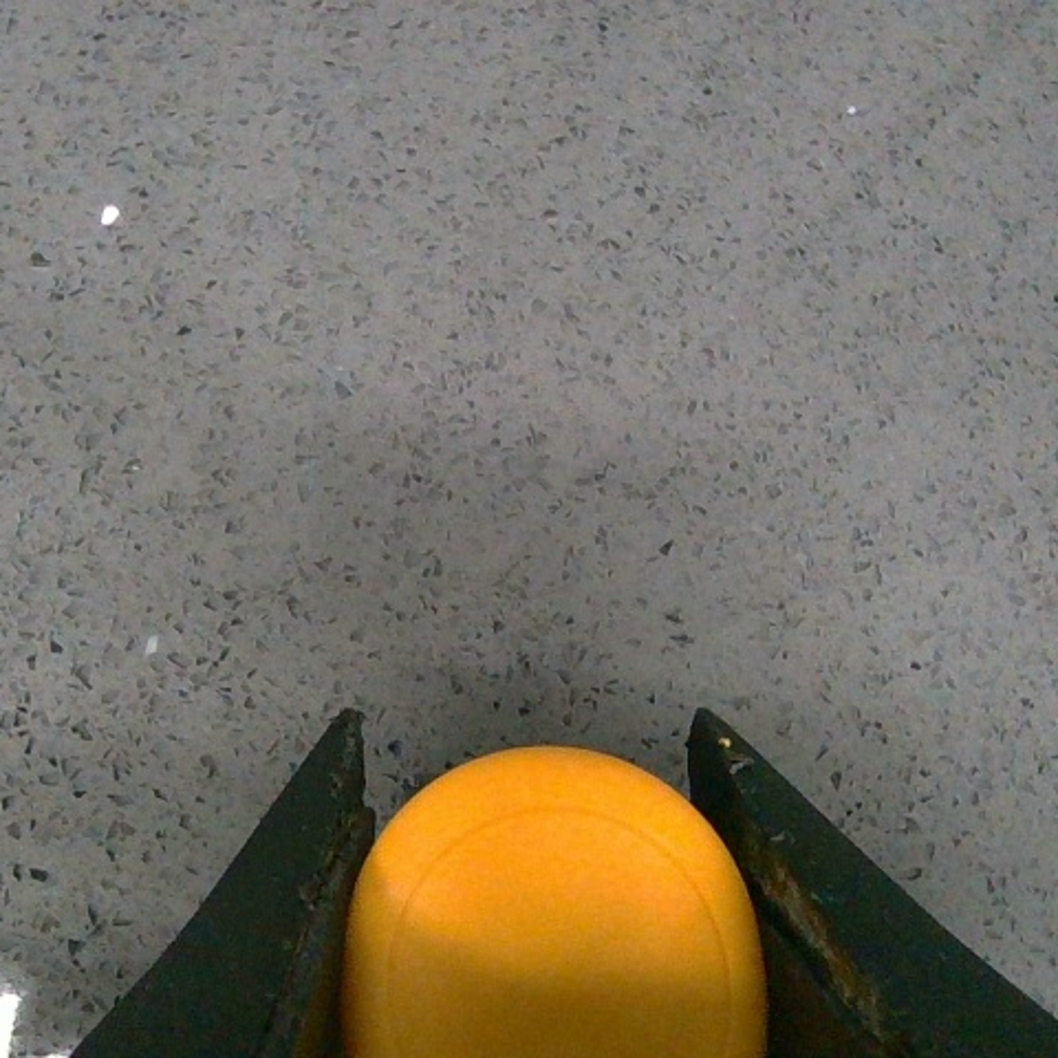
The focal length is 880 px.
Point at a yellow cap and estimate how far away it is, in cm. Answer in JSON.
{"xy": [552, 909], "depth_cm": 7.4}
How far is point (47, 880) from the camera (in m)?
0.136
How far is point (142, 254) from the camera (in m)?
0.175
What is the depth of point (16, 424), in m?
0.159
